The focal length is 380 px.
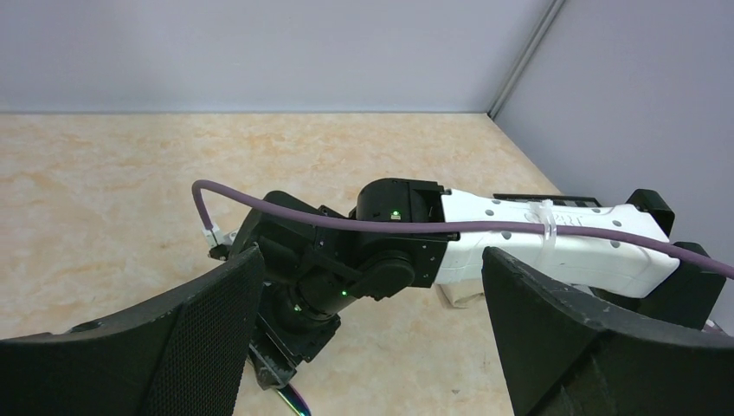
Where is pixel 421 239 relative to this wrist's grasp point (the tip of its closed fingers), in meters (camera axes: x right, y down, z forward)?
(0.034, 0.002, 0.110)

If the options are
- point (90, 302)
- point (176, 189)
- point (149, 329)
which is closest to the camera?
point (149, 329)

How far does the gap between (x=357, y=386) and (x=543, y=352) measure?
0.42m

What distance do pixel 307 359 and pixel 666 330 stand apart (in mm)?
349

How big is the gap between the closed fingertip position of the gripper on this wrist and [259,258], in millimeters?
44

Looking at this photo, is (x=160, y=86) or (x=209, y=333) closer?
(x=209, y=333)

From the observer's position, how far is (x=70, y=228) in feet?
1.62

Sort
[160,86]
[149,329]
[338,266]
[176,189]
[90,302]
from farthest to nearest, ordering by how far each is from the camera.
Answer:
[160,86] → [176,189] → [90,302] → [338,266] → [149,329]

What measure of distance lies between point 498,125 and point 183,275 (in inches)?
38.27

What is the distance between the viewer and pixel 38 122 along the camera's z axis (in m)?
0.60

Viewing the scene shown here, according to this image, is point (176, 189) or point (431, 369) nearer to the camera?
point (431, 369)

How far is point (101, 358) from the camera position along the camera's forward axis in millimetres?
60

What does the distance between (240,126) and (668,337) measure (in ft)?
2.51

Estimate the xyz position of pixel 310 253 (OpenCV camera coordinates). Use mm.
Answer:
(-47, 34, 281)

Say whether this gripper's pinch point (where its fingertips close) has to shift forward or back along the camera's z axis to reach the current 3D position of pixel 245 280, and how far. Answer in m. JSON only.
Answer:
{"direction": "back", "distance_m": 0.024}

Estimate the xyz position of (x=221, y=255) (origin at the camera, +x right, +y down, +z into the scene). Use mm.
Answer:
(-157, 49, 386)

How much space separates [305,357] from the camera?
368 mm

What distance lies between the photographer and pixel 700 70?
2.325ft

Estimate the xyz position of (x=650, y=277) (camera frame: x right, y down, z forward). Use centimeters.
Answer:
(21.6, 5.4, 28.9)

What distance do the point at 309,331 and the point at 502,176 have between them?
0.67m

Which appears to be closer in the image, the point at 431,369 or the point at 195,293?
the point at 195,293

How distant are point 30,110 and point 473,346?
2.675ft

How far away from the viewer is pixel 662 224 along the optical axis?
0.32 meters

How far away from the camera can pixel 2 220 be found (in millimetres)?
474

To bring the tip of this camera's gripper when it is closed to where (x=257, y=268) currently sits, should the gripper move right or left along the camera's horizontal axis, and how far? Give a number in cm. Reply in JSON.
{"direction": "left", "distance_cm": 4.3}

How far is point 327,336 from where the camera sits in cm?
39.9

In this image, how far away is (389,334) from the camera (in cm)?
52.5
